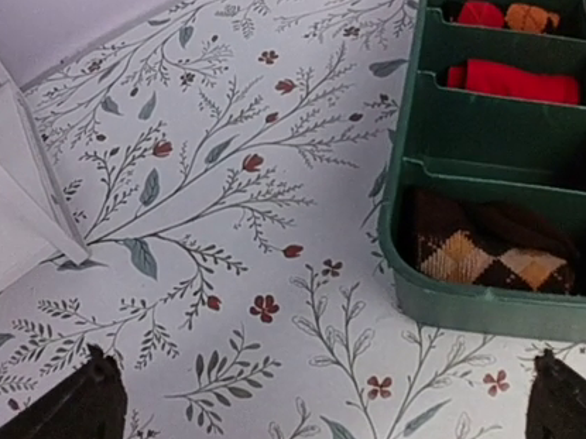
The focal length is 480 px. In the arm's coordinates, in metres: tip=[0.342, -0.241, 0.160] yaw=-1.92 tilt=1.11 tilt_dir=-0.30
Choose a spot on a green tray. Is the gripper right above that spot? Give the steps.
Green tray: pixel (549, 158)
Spot straight below the gripper: (354, 437)
Offset right in the picture ≈ 0.129 m
Offset up in the picture ≈ 0.152 m
Picture right, in the arm's axes = (cos(yaw), sin(yaw)) = (cos(-1.92), sin(-1.92)) = (-0.342, -0.940)
Picture up, in the arm's axes = (-sin(yaw), cos(yaw)) = (0.940, -0.342)
Move = offset right × picture right + offset up × picture up = 0.129 × (-0.342, -0.940) + 0.152 × (0.940, -0.342) = (0.099, -0.173) m
Goal = tip + move = (0.342, -0.241) + (0.099, -0.173) = (0.441, -0.414) m
Length of the move = √(0.099² + (-0.173)²) = 0.199 m
Lined up (within 0.02 m)? 0.199 ≥ 0.02, so no
